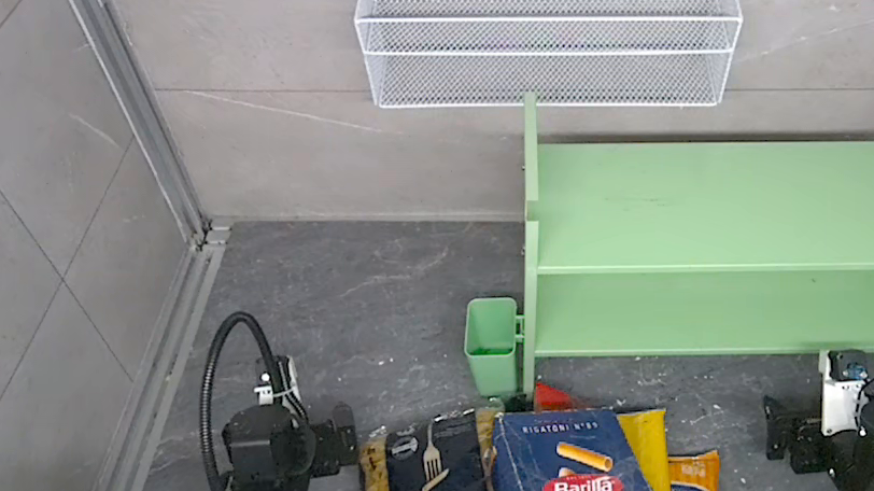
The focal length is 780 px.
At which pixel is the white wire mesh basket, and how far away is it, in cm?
(680, 48), 89.6 cm
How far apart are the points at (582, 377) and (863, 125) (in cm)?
54.6
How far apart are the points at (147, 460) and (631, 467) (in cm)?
61.2
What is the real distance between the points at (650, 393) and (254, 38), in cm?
69.8
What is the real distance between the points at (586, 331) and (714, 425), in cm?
21.6
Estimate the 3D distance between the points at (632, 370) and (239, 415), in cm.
51.7
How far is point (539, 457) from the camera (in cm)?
82.7
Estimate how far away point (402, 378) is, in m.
1.05
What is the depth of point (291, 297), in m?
1.13
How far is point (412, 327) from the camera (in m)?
1.10
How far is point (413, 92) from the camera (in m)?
0.97
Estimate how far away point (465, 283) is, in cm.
115.0
